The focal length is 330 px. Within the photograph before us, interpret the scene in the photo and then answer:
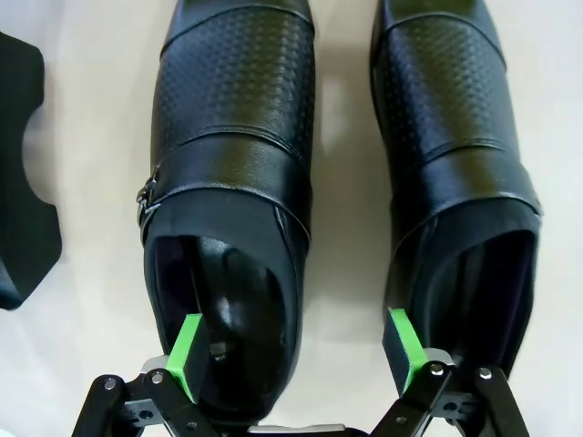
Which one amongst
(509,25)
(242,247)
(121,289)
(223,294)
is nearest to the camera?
(242,247)

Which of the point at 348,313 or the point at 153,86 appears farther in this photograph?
the point at 348,313

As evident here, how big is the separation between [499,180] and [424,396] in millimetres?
84

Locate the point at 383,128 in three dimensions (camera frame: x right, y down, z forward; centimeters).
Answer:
(4.8, -4.9, 16.2)

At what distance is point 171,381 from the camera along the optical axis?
8.8cm

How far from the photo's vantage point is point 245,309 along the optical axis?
0.419 feet

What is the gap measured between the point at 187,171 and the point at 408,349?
0.10m

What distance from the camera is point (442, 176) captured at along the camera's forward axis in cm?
12.2

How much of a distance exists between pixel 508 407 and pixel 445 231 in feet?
0.22

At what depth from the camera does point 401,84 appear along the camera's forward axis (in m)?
0.14

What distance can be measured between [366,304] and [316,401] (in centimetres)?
10.1

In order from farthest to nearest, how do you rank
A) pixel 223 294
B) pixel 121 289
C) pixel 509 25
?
1. pixel 121 289
2. pixel 509 25
3. pixel 223 294

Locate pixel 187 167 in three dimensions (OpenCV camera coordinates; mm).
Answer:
(-36, -20, 111)

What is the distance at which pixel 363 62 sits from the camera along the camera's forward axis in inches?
6.98

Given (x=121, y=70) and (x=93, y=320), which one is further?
(x=93, y=320)

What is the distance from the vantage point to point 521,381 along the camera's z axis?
9.59 inches

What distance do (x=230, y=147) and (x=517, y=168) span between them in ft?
0.39

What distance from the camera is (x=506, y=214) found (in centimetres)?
10.5

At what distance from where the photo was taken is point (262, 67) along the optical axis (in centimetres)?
12.3

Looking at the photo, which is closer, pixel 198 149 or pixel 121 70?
pixel 198 149

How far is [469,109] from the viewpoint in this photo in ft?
0.41

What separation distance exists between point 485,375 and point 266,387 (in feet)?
0.29

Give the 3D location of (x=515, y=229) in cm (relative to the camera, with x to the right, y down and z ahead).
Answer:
(8.3, 0.2, 10.2)
